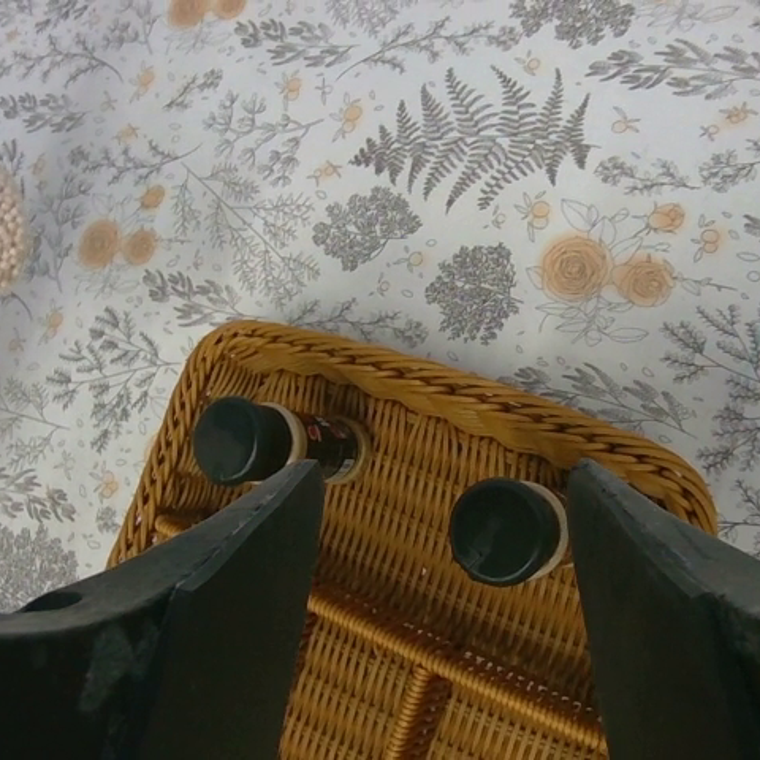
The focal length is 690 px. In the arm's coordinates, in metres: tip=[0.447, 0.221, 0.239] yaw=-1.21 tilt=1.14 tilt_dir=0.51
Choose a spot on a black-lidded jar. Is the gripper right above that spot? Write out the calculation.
Black-lidded jar: pixel (505, 523)
Spot straight below the gripper: (543, 506)
Offset right in the image ≈ -0.015 m
Offset up in the image ≈ -0.006 m
Image right, in the arm's axes = (cos(yaw), sin(yaw)) = (cos(-1.21), sin(-1.21)) = (0.353, -0.936)
Image up, in the arm's axes = (-sin(yaw), cos(yaw)) = (0.936, 0.353)
Move = offset right × image right + offset up × image up = -0.015 × (0.353, -0.936) + (-0.006) × (0.936, 0.353) = (-0.011, 0.012) m
New position = tip + move = (0.447, 0.221) + (-0.011, 0.012) = (0.436, 0.233) m
Length of the move = √((-0.011)² + 0.012²) = 0.016 m
Lined up (within 0.02 m)? 0.016 < 0.02, so yes
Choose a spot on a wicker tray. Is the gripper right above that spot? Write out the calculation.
Wicker tray: pixel (445, 673)
Spot straight below the gripper: (543, 506)
Offset right in the image ≈ -0.058 m
Offset up in the image ≈ -0.070 m
Image right, in the arm's axes = (cos(yaw), sin(yaw)) = (cos(-1.21), sin(-1.21)) = (0.353, -0.936)
Image up, in the arm's axes = (-sin(yaw), cos(yaw)) = (0.936, 0.353)
Move = offset right × image right + offset up × image up = -0.058 × (0.353, -0.936) + (-0.070) × (0.936, 0.353) = (-0.086, 0.030) m
New position = tip + move = (0.447, 0.221) + (-0.086, 0.030) = (0.361, 0.251) m
Length of the move = √((-0.086)² + 0.030²) = 0.091 m
Lined up (within 0.02 m)? 0.091 ≥ 0.02, so no
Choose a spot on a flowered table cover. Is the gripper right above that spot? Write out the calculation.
Flowered table cover: pixel (725, 217)
Spot straight below the gripper: (543, 506)
Offset right in the image ≈ 0.085 m
Offset up in the image ≈ 0.159 m
Image right, in the arm's axes = (cos(yaw), sin(yaw)) = (cos(-1.21), sin(-1.21)) = (0.353, -0.936)
Image up, in the arm's axes = (-sin(yaw), cos(yaw)) = (0.936, 0.353)
Move = offset right × image right + offset up × image up = 0.085 × (0.353, -0.936) + 0.159 × (0.936, 0.353) = (0.179, -0.023) m
New position = tip + move = (0.447, 0.221) + (0.179, -0.023) = (0.626, 0.198) m
Length of the move = √(0.179² + (-0.023)²) = 0.180 m
Lined up (within 0.02 m)? 0.180 ≥ 0.02, so no
